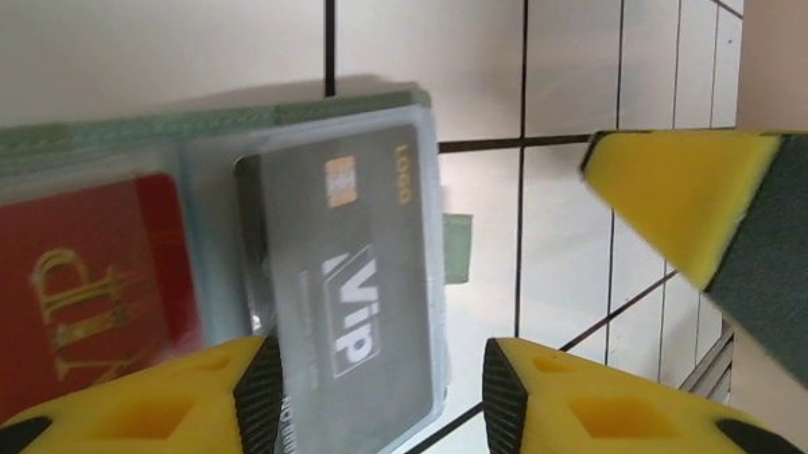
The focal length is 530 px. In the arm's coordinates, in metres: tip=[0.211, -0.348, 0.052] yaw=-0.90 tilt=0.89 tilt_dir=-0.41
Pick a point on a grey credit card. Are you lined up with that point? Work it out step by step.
Grey credit card: pixel (337, 204)
Going straight down, the gripper lands at: (266, 314)
Error right in the picture ≈ 0.019 m
Error up in the picture ≈ 0.023 m
Picture right, in the arm's axes = (cos(yaw), sin(yaw)) = (cos(-0.90), sin(-0.90)) = (0.622, -0.783)
Picture up, in the arm's axes = (-sin(yaw), cos(yaw)) = (0.783, 0.622)
Move = error right * picture right + error up * picture up = 0.019 * (0.622, -0.783) + 0.023 * (0.783, 0.622) = (0.030, -0.001) m
Goal = tip + move = (0.211, -0.348) + (0.030, -0.001) = (0.241, -0.349) m
Distance to move = sqrt(0.030^2 + (-0.001)^2) = 0.030 m
Lined up (within 0.02 m)? 0.030 >= 0.02, so no
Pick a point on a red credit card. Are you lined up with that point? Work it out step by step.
Red credit card: pixel (70, 288)
Going straight down, the gripper lands at: (266, 314)
Error right in the picture ≈ -0.038 m
Error up in the picture ≈ 0.013 m
Picture right, in the arm's axes = (cos(yaw), sin(yaw)) = (cos(-0.90), sin(-0.90)) = (0.622, -0.783)
Picture up, in the arm's axes = (-sin(yaw), cos(yaw)) = (0.783, 0.622)
Move = error right * picture right + error up * picture up = -0.038 * (0.622, -0.783) + 0.013 * (0.783, 0.622) = (-0.013, 0.038) m
Goal = tip + move = (0.211, -0.348) + (-0.013, 0.038) = (0.198, -0.310) m
Distance to move = sqrt((-0.013)^2 + 0.038^2) = 0.040 m
Lined up (within 0.02 m)? 0.040 >= 0.02, so no
